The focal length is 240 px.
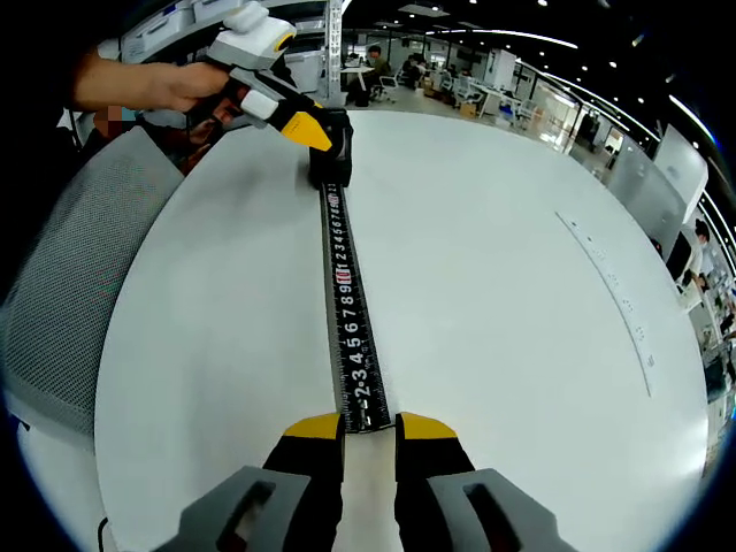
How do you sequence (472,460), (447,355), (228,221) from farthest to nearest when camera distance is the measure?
(228,221)
(447,355)
(472,460)

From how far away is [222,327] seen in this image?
0.478 ft

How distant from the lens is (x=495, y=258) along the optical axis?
199 mm

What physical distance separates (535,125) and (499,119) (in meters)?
0.785

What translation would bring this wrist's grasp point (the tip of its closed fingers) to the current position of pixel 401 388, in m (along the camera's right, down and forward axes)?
(0.014, -0.007, 0.008)

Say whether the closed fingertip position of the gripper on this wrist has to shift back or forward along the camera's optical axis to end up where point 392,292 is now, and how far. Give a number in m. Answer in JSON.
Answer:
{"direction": "forward", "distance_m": 0.045}

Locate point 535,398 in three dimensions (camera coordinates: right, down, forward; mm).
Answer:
(114, 72, 130)

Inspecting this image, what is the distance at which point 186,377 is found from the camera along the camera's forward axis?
12.2cm

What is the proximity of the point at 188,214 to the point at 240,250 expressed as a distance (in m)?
0.122

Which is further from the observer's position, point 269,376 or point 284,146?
point 284,146

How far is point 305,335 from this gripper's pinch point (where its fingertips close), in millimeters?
62

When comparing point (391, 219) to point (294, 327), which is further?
point (391, 219)

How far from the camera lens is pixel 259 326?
0.489 feet

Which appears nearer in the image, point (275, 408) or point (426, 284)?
point (275, 408)

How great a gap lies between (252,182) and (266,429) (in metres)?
0.268

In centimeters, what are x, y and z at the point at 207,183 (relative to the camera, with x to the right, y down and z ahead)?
(-22.7, -15.5, 25.7)

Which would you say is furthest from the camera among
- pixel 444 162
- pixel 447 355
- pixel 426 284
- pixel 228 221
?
pixel 444 162

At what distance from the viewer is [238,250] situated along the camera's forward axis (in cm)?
18.5

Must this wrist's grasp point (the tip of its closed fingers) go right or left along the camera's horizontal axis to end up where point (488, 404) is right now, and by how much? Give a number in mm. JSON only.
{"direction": "right", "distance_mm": 69}

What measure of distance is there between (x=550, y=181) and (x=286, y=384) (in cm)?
52.7

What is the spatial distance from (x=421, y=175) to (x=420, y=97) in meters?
4.980

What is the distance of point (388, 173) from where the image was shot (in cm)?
26.6

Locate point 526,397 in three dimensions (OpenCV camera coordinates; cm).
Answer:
(10.5, 7.0, 13.0)

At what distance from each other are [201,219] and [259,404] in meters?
0.209

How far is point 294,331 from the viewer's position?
149 millimetres

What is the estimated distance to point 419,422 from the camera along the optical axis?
0.293 ft

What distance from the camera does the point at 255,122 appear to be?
183 mm
